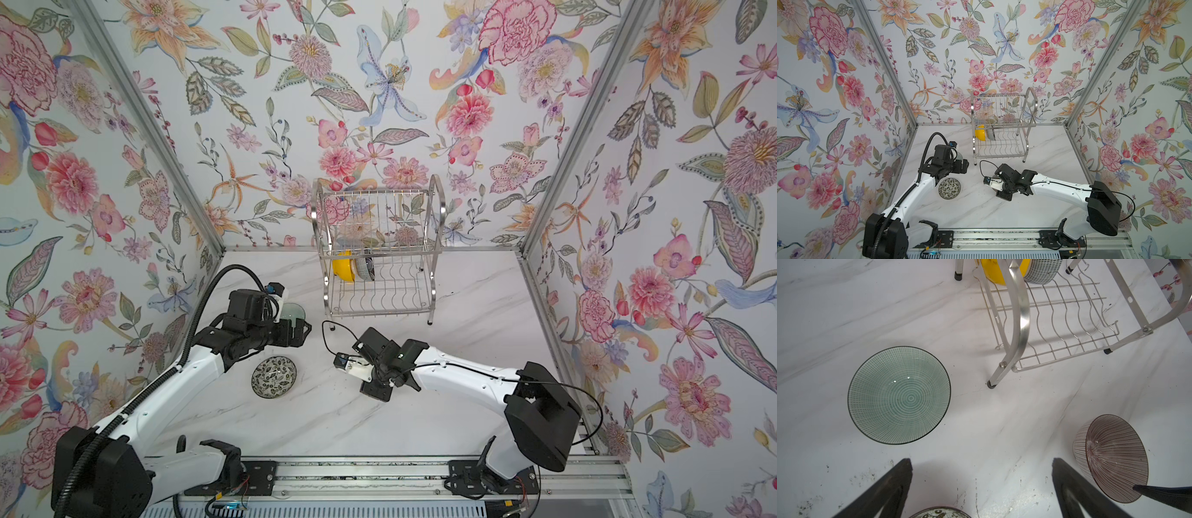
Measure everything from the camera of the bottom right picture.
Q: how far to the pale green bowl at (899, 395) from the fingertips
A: About 17cm.
